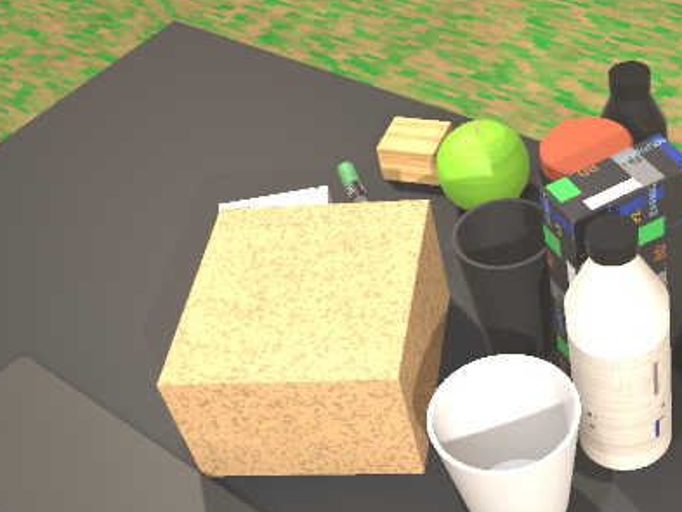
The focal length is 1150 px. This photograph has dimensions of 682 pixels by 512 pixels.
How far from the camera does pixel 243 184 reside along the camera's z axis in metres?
1.04

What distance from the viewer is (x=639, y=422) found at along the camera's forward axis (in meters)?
0.69

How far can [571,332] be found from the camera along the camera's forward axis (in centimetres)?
66.9

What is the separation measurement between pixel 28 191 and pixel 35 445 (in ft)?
1.05

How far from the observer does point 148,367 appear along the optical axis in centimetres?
89.4

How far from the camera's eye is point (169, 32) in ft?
4.12

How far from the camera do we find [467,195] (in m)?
0.91

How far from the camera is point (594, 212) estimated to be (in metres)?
0.66

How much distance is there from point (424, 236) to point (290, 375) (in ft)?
0.47

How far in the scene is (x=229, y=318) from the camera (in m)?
0.77

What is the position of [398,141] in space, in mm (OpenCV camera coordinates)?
(49, -97, 981)

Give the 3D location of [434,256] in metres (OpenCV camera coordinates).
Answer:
(0.067, 0.000, 0.827)

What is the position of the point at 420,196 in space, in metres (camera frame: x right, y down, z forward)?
(0.067, -0.050, 0.974)

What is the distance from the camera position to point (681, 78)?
7.193 ft
